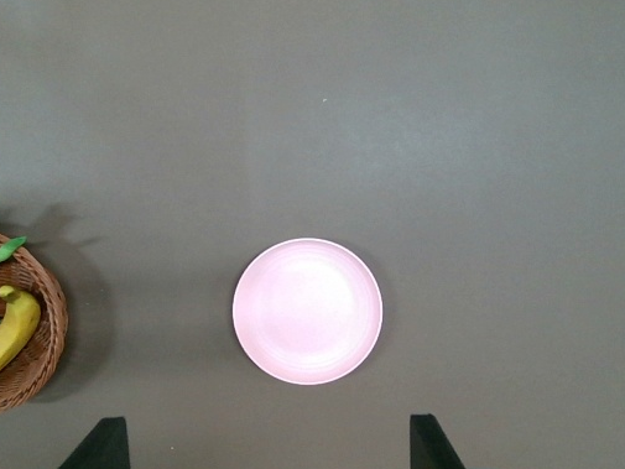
The vector from the pink plate at <306, 311> to the point at <383, 154> has a length of 231 millimetres.
The camera is separated from the point at <183, 354> by 653 millimetres.
Along the camera's viewing axis, the pink plate at <306, 311> is 640 millimetres out.
distance from the point at <340, 47> to the point at <183, 354> is roughly 461 millimetres
The distance from the point at <155, 178> to the point at <116, 371> is 275 millimetres.
The Euclidean distance from the point at <307, 98> to the point at <531, 228> measures 342 millimetres.
